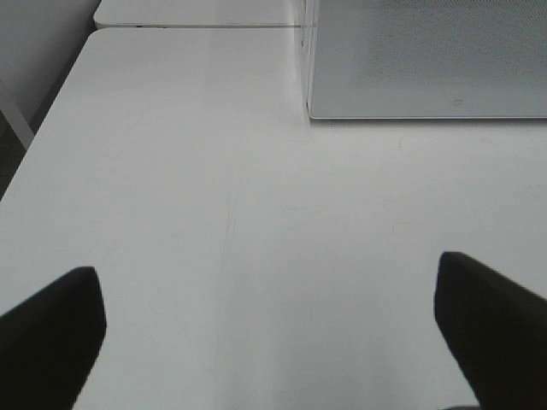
viewer distance to the microwave at pixel (380,59) ... 46.3 cm
lateral correction for the microwave at pixel (380,59) ... right
Wrist-cam up/down from the tool axis toward the microwave at pixel (380,59) ... up
